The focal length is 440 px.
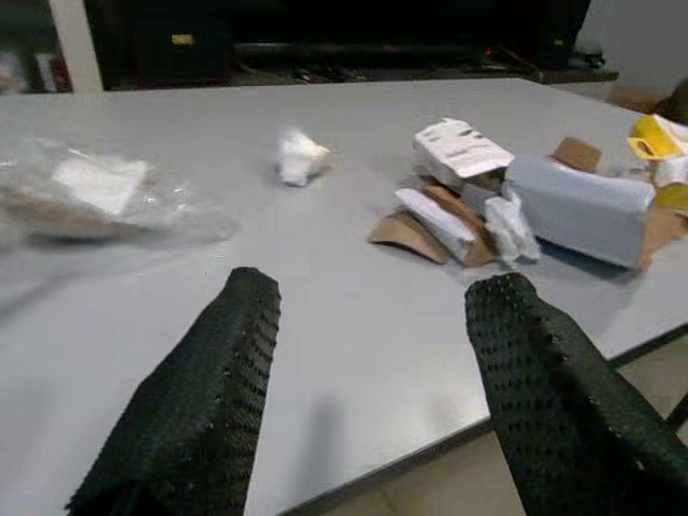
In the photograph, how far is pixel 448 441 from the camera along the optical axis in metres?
0.211

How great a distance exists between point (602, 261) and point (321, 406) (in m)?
0.263

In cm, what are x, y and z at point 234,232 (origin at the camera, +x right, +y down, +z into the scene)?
(-8.8, -1.6, 35.0)

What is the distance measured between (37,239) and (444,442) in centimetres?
31.9

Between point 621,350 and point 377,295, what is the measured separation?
6.02 inches

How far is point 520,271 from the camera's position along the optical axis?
330 millimetres

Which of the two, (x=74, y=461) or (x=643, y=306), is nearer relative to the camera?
(x=74, y=461)

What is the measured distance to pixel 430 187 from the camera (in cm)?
39.5

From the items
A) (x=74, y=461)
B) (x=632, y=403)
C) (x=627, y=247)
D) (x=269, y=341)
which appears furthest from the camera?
(x=627, y=247)

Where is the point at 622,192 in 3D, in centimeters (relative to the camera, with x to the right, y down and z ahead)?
(17.7, -3.8, 27.9)

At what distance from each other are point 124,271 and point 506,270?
0.275 m

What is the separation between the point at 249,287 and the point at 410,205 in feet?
0.949

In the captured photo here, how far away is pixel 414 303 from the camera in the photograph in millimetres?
290

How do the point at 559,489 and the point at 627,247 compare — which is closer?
the point at 559,489

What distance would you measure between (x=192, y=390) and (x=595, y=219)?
1.001ft

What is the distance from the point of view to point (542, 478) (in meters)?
0.070

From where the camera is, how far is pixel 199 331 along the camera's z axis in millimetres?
73

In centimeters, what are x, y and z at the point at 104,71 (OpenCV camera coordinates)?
(-59.8, -45.1, 108.5)

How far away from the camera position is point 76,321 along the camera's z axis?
0.254 m

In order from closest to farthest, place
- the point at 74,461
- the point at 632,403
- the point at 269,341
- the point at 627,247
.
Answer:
the point at 632,403, the point at 269,341, the point at 74,461, the point at 627,247

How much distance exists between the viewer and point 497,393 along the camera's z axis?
0.088 meters

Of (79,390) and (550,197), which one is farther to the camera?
(550,197)

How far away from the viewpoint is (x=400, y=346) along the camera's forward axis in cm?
25.5
